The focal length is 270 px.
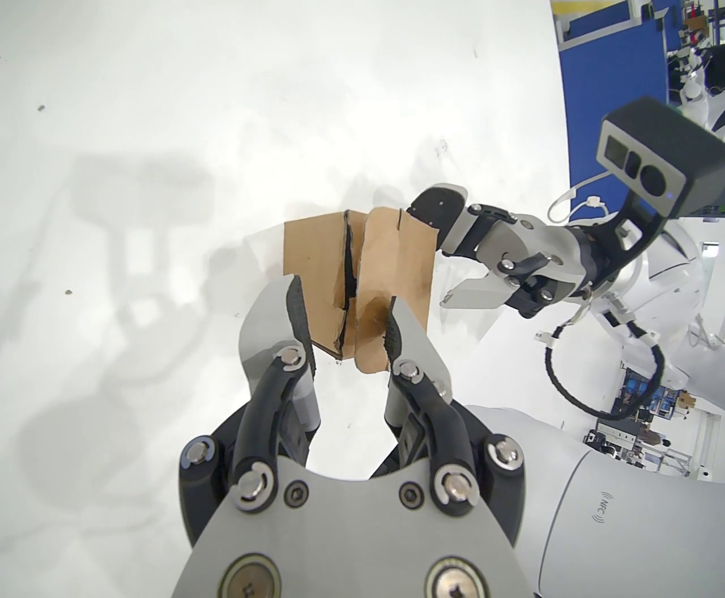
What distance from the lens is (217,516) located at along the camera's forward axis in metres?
0.054

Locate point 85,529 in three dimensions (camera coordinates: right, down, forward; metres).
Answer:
(-0.175, 0.146, 0.155)

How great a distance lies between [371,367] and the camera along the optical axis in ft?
0.509

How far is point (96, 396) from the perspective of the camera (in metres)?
0.152

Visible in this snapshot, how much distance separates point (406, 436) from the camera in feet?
0.269

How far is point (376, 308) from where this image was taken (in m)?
0.147

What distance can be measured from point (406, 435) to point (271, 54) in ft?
0.803

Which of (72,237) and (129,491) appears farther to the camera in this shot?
(129,491)

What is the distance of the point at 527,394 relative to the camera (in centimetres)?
271.3

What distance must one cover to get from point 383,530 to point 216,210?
0.190 metres

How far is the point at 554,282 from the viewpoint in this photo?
193 mm

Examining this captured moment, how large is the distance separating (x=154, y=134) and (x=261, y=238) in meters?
0.085

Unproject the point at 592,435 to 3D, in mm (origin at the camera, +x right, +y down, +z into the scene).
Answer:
(4733, 2569, 5038)

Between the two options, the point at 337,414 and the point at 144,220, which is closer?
the point at 144,220

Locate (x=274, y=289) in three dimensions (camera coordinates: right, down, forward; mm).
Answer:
(-33, -7, 115)

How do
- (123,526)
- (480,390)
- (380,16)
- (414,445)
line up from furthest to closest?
(480,390) > (380,16) > (123,526) > (414,445)

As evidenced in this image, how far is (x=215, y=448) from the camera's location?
0.068 meters

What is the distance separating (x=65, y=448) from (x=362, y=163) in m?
0.291

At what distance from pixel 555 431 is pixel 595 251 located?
330mm

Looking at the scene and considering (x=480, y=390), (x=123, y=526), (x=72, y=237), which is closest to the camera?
(x=72, y=237)

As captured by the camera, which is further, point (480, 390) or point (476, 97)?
point (480, 390)

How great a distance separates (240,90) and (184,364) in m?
0.186

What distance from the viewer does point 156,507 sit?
0.595ft
